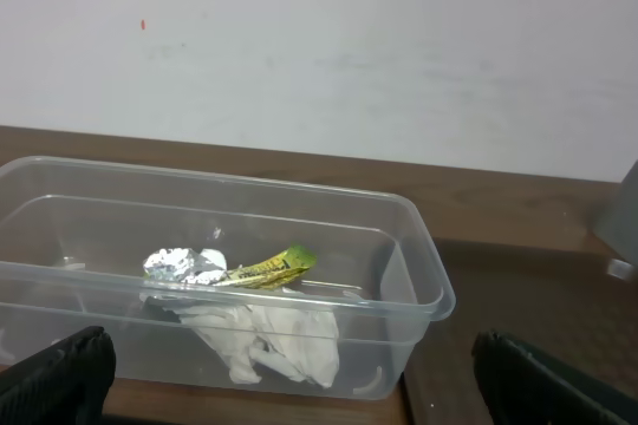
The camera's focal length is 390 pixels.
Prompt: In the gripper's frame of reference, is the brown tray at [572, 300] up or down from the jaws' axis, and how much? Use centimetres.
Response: down: 16.6 centimeters

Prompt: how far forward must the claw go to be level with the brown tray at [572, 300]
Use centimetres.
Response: around 22.4 centimeters

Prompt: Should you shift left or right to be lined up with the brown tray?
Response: right

